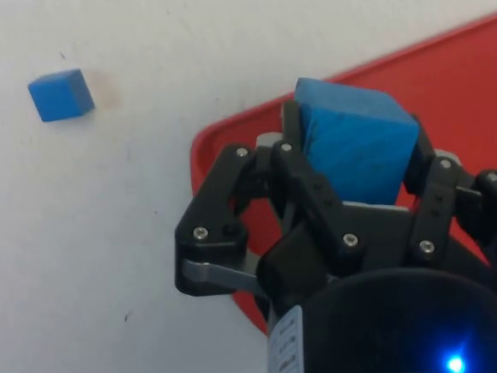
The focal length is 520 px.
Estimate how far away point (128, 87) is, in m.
0.393
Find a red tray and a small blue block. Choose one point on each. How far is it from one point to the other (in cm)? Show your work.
Red tray: at (480, 81), depth ≈ 38.6 cm
Small blue block: at (62, 93), depth ≈ 36.6 cm
Offset in the image plane ≈ 29.9 cm
Depth offset = 38.6 - 36.6 = 2.0 cm
Distance = sqrt(offset in the image plane^2 + depth offset^2) = sqrt(29.9^2 + 2.0^2) = 30.0 cm
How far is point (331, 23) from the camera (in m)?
0.369
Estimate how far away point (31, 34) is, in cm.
37.5
